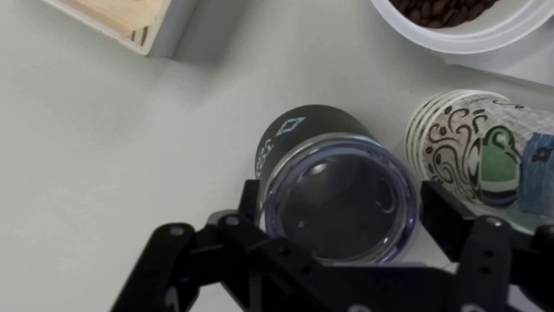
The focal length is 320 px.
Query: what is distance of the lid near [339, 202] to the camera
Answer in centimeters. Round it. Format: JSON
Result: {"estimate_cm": 19}
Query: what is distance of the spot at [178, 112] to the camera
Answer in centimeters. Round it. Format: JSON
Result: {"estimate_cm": 26}
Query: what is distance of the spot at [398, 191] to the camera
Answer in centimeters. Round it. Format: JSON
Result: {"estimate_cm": 17}
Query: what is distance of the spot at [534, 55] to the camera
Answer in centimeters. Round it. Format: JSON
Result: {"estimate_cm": 26}
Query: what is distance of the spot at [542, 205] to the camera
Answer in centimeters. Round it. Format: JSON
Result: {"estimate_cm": 16}
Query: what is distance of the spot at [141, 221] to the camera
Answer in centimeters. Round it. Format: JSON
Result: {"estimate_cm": 28}
